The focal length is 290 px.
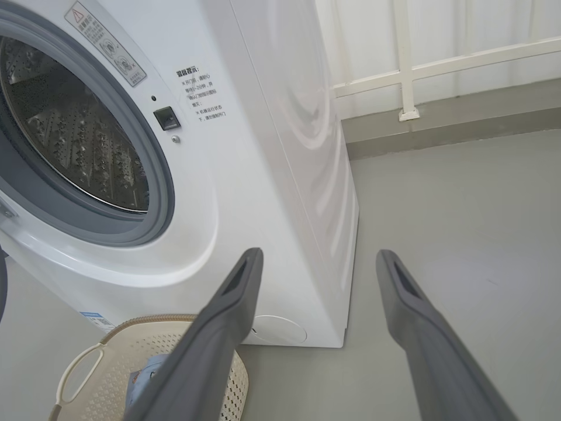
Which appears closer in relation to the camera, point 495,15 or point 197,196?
point 197,196

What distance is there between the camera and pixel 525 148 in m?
0.75

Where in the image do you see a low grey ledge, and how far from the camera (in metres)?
(521, 111), 0.789 metres

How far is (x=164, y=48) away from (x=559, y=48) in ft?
3.64

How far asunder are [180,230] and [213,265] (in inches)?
2.55

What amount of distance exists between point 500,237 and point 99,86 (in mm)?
710

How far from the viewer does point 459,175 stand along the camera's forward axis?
767 millimetres

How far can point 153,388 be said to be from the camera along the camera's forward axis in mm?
56

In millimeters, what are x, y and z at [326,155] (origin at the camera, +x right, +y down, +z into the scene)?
(82, -95, 499)

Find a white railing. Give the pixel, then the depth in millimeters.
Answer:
(521, 53), 796 millimeters

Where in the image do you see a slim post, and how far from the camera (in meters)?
[403,58], 0.882 meters

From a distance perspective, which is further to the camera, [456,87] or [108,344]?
[456,87]

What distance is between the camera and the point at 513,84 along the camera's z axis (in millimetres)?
925

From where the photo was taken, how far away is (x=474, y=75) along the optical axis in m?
0.95

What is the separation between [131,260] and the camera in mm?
491

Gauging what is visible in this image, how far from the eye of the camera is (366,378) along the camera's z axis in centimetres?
44.5

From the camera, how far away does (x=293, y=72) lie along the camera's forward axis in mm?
376

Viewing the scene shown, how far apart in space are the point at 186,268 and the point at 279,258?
0.17 m

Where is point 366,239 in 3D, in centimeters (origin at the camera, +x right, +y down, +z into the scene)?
(21.2, 7.3, 69.6)

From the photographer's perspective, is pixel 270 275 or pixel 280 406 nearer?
pixel 270 275
